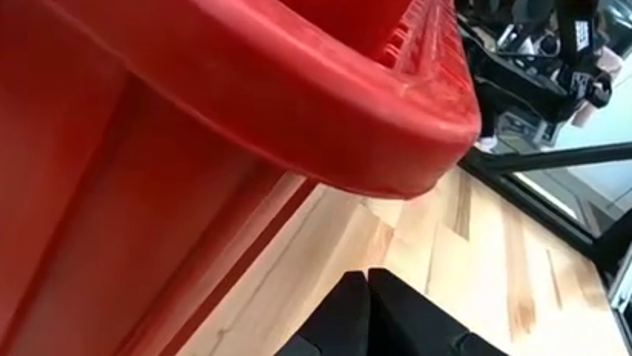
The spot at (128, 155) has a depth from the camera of 11.2cm.
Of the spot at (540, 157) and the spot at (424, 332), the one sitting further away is the spot at (540, 157).
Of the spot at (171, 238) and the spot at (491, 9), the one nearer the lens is the spot at (171, 238).
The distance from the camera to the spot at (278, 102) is 8.0cm.
